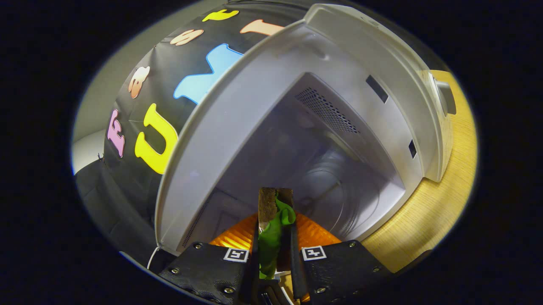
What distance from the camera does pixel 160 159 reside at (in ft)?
1.55

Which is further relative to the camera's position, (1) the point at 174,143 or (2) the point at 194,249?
(1) the point at 174,143

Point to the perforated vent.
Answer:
(326, 111)

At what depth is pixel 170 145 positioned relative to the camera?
1.519ft

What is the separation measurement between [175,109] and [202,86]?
16.0cm

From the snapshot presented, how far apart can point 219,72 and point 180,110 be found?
230 mm

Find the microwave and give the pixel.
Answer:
(237,127)

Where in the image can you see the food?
(275, 224)

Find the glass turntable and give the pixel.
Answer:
[334,191]

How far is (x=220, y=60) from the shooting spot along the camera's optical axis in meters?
0.38

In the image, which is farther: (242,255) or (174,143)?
(174,143)

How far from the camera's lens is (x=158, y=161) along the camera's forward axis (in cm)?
47.2

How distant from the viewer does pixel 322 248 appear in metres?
0.06

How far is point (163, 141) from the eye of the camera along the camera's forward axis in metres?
0.46

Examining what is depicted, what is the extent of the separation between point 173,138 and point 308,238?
1.979ft

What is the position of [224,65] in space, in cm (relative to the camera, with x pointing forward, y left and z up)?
(39.2, 19.5, 41.0)

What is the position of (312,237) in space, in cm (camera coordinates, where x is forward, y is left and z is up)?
(8.5, -2.8, -6.8)

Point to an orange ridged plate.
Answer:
(314, 235)

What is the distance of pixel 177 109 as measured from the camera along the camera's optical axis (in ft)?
1.40

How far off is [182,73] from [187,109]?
21.9 cm

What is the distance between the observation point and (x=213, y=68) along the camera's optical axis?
0.39 meters
